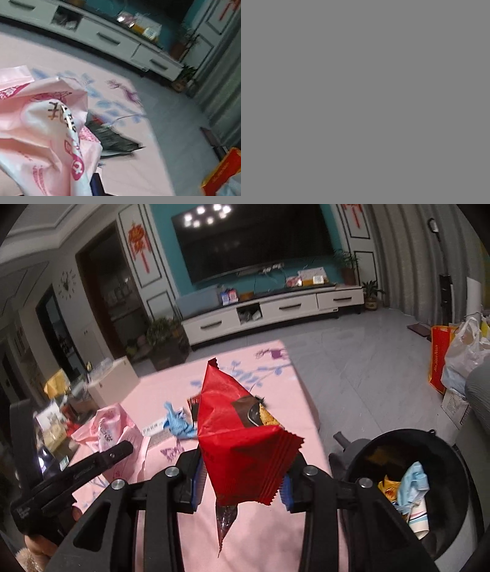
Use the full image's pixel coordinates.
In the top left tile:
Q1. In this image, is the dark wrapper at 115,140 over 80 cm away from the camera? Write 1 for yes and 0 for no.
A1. 0

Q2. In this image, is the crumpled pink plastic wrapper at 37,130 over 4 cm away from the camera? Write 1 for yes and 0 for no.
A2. 1

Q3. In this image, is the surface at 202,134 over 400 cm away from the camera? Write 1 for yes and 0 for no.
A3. 0

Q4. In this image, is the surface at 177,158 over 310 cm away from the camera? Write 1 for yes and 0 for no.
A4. 0

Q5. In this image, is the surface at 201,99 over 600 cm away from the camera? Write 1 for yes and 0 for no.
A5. 0

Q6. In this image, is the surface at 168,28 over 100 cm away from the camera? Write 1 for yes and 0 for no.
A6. 1

